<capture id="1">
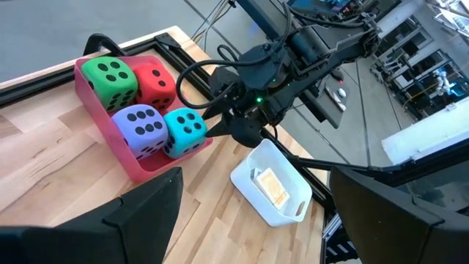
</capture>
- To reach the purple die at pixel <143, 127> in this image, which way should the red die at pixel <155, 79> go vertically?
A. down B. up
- A. down
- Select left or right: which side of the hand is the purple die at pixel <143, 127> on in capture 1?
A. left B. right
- A. left
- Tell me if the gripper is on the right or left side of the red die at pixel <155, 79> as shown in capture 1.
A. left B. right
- B. right
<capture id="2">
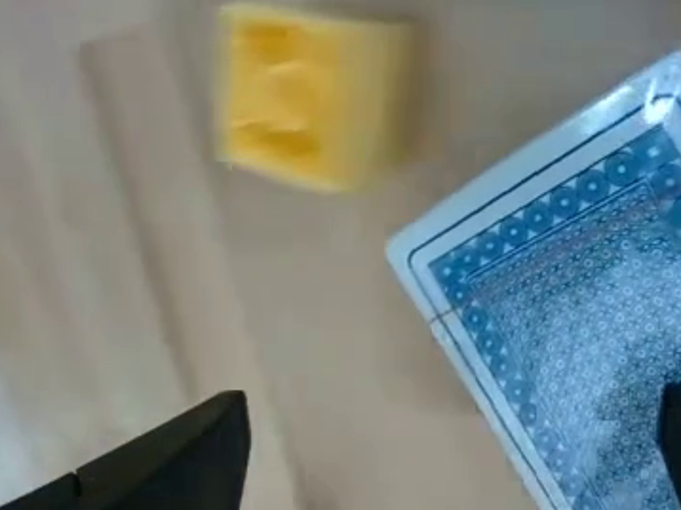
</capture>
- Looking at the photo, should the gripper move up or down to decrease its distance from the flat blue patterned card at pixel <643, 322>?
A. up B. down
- A. up
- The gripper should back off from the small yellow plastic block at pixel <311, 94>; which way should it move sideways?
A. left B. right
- B. right
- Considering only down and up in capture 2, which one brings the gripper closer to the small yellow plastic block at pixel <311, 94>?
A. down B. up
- B. up
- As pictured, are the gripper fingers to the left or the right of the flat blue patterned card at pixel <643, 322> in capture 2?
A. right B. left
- B. left
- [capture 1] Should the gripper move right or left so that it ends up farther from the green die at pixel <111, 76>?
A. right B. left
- A. right
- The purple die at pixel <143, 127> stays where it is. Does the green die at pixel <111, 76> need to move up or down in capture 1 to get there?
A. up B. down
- B. down
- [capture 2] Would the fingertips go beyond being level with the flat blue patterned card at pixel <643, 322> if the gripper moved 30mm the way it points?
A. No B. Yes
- B. Yes
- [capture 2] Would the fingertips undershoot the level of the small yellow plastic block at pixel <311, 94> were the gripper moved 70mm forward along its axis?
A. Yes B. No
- B. No
